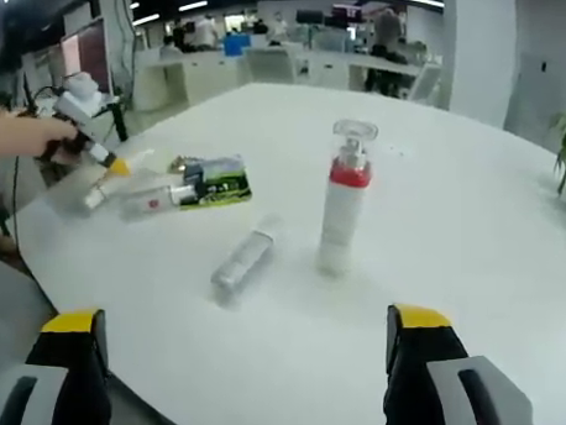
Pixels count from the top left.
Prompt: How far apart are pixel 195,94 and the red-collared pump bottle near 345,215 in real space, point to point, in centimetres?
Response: Around 309.0 centimetres.

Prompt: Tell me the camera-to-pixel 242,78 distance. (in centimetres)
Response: Around 250.1 centimetres.

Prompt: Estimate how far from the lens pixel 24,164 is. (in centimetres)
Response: Around 109.7 centimetres.

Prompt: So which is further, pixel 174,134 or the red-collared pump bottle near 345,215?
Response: Pixel 174,134.

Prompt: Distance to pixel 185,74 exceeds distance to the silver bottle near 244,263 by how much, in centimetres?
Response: Around 238.5 centimetres.

